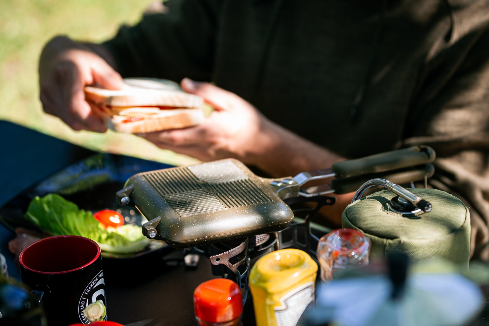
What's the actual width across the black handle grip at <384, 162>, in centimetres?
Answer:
about 2.5 cm
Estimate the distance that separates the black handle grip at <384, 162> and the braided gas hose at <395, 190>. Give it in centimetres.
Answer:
about 12.3 cm
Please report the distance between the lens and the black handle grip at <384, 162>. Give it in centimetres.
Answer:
about 63.1 cm
